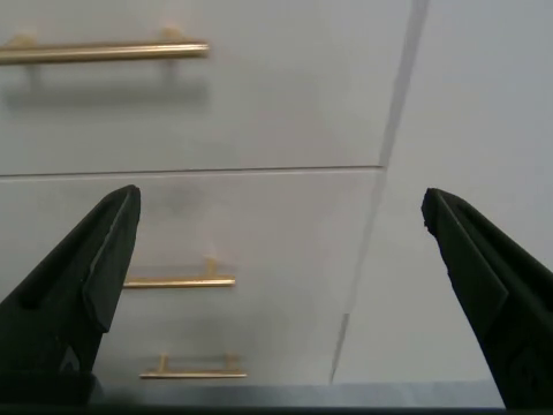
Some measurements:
Query: Give me the depth of pixel (217, 354). Give it in inches. Round it.
Result: roughly 22 in
Query: Work out how far pixel (265, 288) is from the camera's viewpoint. Give it in inches. Round it.
Result: roughly 17 in
Query: Has pixel (166, 232) got more than 30 in of space between it and the camera?
Result: no
Query: Looking at this photo, what's the depth of pixel (172, 209) (inches)? Round it.
Result: roughly 13 in
Query: Is it pixel (409, 198) or pixel (235, 312) that's closer to the camera?
Result: pixel (409, 198)
Query: Let me check the distance from pixel (372, 128) to pixel (166, 232). Give it in inches. Round it.
Result: roughly 8 in
